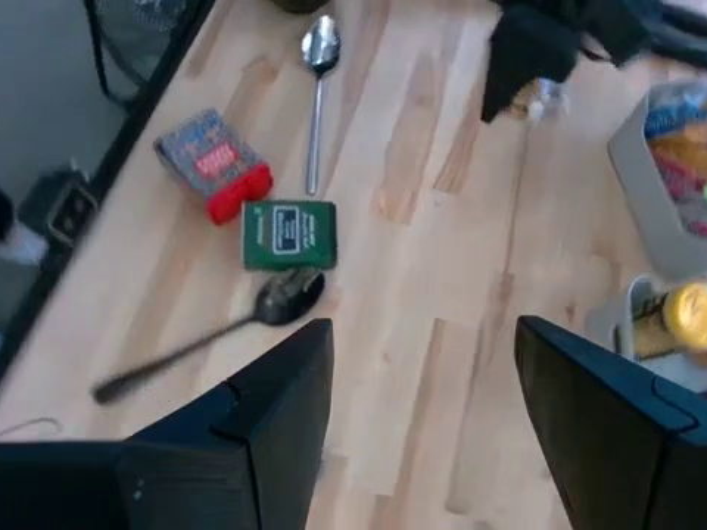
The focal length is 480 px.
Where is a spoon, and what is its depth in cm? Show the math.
Pixel: (289, 295)
Endpoints: (93, 393), (324, 278)
Apparent size = sqrt((324 - 93)^2 + (393 - 278)^2) = 258 px
True size: about 20.3 cm
Depth = focal length * true size / apparent size = 480 * 20.3 / 258 = 37.8 cm
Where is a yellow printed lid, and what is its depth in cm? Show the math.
Pixel: (697, 311)
Endpoints: (697, 284), (697, 349)
Apparent size = 349 - 284 = 65 px
True size: about 4.9 cm
Depth = focal length * true size / apparent size = 480 * 4.9 / 65 = 36.2 cm
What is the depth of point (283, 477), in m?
0.071
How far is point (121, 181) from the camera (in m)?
0.440
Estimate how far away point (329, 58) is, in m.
0.504
